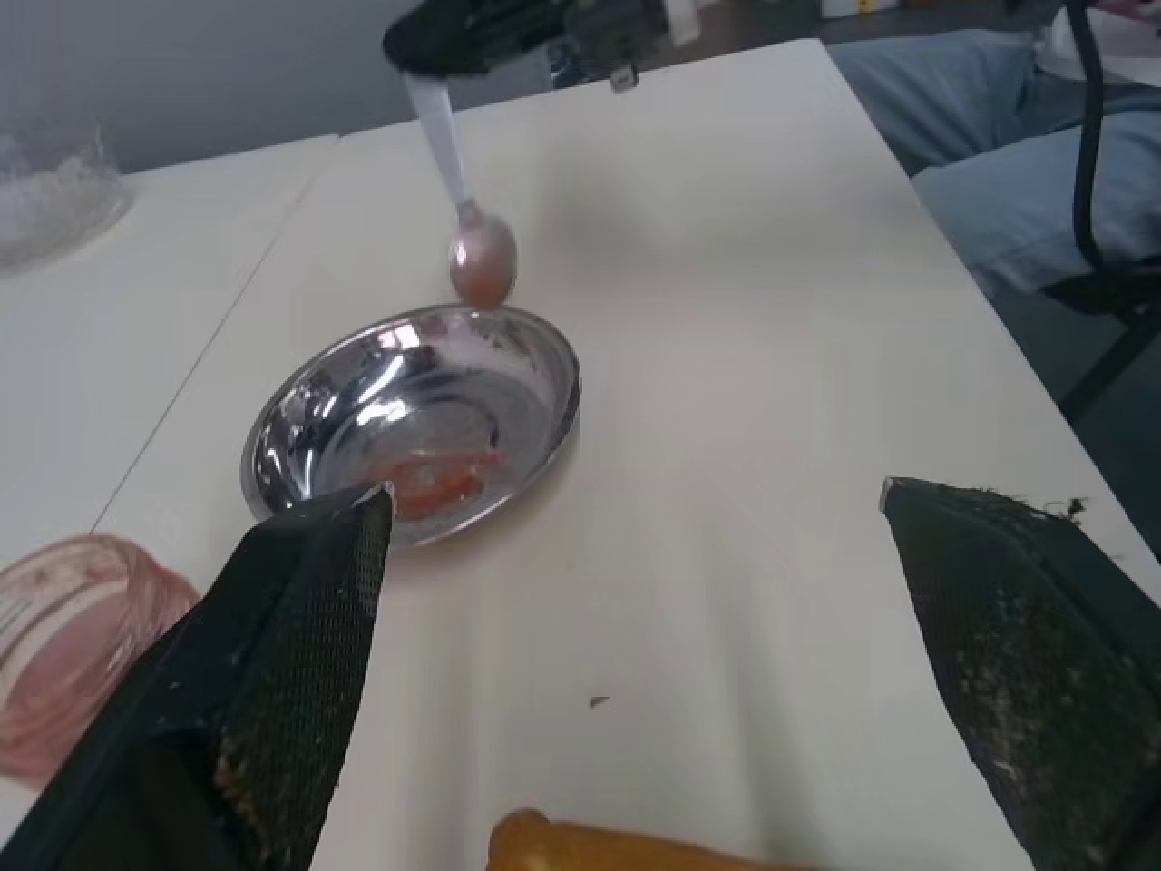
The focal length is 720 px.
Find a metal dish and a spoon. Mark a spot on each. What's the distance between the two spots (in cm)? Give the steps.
Metal dish: at (448, 403), depth ~ 31.6 cm
Spoon: at (481, 254), depth ~ 29.3 cm
Difference in the image plane ~ 6.2 cm
Depth difference = 31.6 - 29.3 = 2.3 cm
Distance = sqrt(difference in the image plane**2 + depth difference**2) = sqrt(6.2**2 + 2.3**2) = 6.6 cm
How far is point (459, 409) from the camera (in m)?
0.313
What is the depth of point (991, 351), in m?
0.300
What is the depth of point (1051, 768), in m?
0.068
